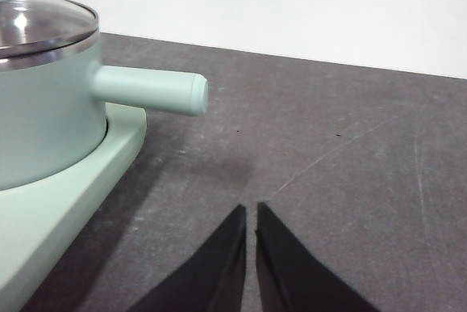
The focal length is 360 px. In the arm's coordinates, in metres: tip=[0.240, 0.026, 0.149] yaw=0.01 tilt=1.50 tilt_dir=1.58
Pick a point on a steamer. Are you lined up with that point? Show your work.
Steamer: at (36, 126)
Going straight down, the gripper lands: below the image
Gap right in the image ≈ -0.137 m
Gap up in the image ≈ 0.114 m
Image right, in the arm's axes = (cos(yaw), sin(yaw)) = (cos(0.01), sin(0.01)) = (1.000, 0.010)
Image up, in the arm's axes = (-sin(yaw), cos(yaw)) = (-0.010, 1.000)
Move = gap right × image right + gap up × image up = -0.137 × (1.000, 0.010) + 0.114 × (-0.010, 1.000) = (-0.138, 0.113) m
Target = tip + move = (0.240, 0.026) + (-0.138, 0.113) = (0.102, 0.139) m
Length of the move = √((-0.138)² + 0.113²) = 0.178 m
Lined up (within 0.02 m)? 0.178 ≥ 0.02, so no
